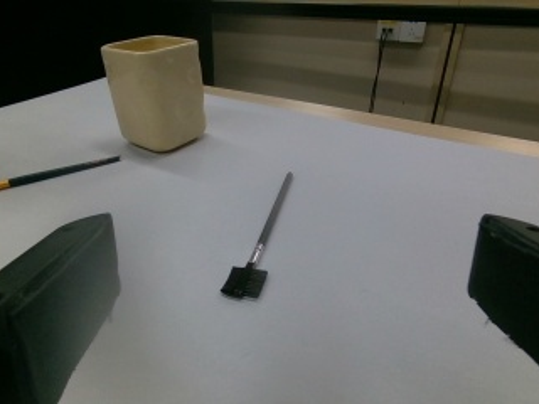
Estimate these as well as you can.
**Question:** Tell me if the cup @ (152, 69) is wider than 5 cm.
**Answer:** Yes.

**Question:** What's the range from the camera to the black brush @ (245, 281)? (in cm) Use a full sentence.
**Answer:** The estimated depth of the black brush @ (245, 281) from the camera is 23.8 cm.

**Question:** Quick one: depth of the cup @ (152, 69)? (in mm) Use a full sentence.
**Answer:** Looking through the camera, the cup @ (152, 69) is about 360 mm away.

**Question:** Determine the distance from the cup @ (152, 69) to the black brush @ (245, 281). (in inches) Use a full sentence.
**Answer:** The Euclidean distance from the cup @ (152, 69) to the black brush @ (245, 281) measures 9.4 in.

